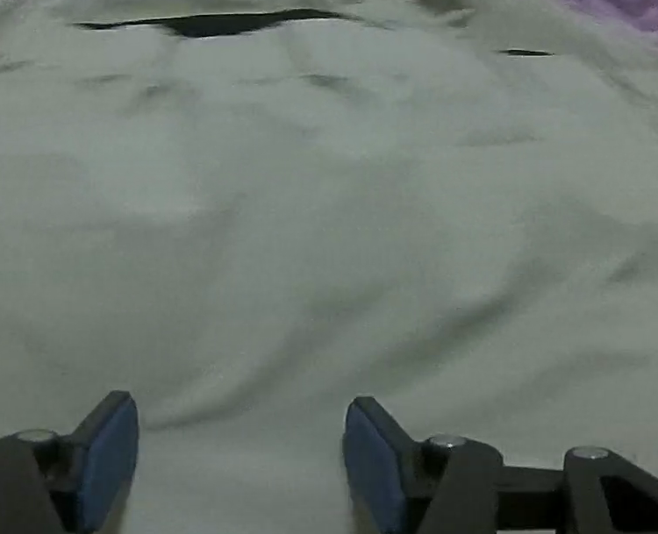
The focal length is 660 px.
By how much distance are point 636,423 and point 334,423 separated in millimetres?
86

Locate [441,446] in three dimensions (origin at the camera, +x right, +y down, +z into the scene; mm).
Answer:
(19, 30, 106)

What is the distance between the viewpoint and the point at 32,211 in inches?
7.83

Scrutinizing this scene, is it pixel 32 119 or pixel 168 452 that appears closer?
pixel 168 452

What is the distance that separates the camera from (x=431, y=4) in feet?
1.31

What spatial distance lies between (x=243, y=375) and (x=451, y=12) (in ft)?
1.01

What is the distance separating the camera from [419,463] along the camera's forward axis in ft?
0.35

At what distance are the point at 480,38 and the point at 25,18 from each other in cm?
27.0

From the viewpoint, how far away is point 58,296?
17.7cm

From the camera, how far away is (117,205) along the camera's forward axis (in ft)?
0.69

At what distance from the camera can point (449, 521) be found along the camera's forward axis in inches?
3.09

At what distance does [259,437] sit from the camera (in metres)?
0.16

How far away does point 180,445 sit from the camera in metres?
0.15

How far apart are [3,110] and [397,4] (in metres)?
0.26

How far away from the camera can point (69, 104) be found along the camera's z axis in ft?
0.80

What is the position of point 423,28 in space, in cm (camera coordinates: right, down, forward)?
(5.9, -14.2, 37.2)

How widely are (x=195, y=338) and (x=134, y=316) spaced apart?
1.9 centimetres

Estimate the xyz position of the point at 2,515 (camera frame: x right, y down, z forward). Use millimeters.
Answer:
(-41, 32, 72)

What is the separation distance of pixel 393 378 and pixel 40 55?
214 millimetres
